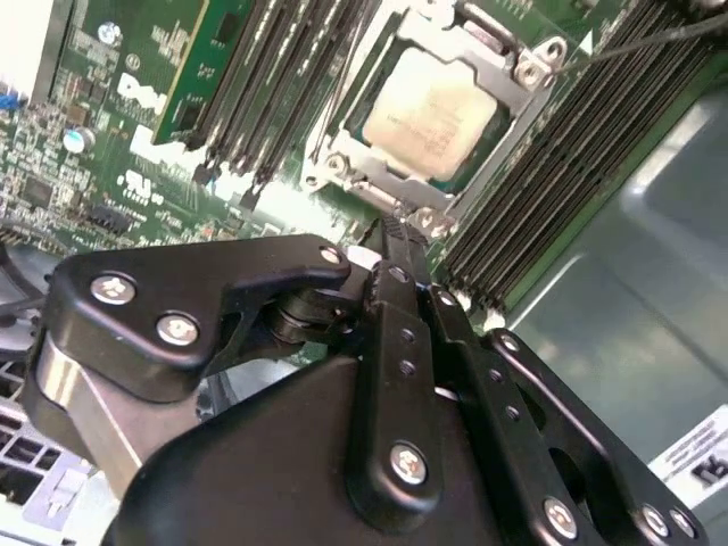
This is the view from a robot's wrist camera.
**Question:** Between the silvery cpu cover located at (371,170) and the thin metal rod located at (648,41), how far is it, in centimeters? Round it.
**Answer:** That's roughly 11 cm.

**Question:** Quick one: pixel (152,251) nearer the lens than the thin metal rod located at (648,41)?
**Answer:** yes

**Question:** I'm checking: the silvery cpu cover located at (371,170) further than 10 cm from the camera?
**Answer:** yes

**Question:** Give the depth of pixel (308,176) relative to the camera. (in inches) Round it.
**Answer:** It's 8 in away.

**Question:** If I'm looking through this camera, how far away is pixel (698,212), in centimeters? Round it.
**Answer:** 16 cm, roughly.

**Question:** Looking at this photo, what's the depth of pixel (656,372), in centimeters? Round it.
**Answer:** That's 15 cm.

